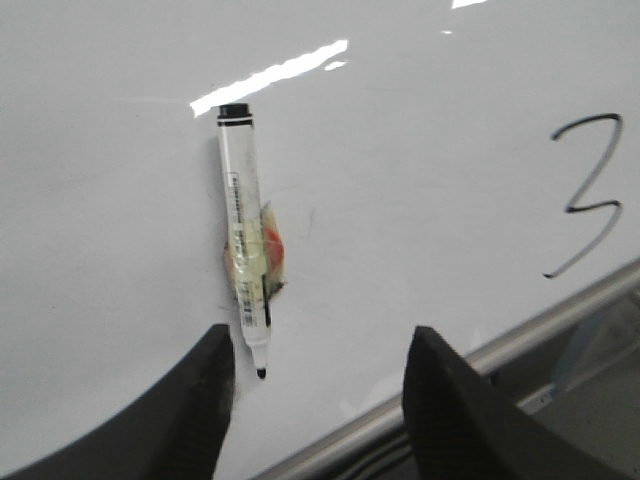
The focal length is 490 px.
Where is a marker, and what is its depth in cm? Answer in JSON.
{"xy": [234, 119], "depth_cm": 20.6}
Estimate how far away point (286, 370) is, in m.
0.27
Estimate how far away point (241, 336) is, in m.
0.26
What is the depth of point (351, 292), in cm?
27.3
